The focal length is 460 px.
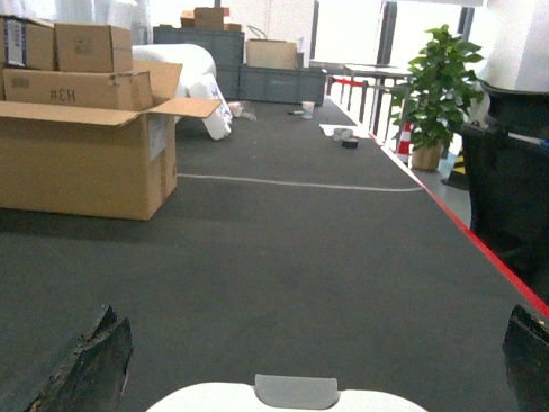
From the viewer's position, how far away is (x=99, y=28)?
3.282 feet

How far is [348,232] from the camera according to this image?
1.058m

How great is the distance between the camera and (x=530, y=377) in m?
0.089

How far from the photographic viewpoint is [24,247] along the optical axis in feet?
2.885

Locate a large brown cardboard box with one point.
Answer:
(57, 155)

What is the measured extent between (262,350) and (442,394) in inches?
9.77

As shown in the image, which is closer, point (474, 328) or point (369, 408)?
point (369, 408)

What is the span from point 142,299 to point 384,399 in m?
0.497

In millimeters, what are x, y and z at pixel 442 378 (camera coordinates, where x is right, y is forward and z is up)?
(231, 616, -239)

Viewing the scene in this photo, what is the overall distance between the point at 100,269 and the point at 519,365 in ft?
2.688

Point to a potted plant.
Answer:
(441, 93)

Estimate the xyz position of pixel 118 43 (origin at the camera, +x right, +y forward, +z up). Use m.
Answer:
(-0.363, 1.070, 0.379)

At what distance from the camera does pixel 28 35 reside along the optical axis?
1013mm

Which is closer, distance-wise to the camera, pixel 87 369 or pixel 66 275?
pixel 87 369

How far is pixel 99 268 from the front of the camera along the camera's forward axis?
82.5 centimetres

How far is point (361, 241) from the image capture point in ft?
3.332

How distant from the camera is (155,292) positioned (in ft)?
2.508

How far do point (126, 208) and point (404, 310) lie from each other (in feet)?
2.077

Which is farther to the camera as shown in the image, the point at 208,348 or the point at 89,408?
the point at 208,348
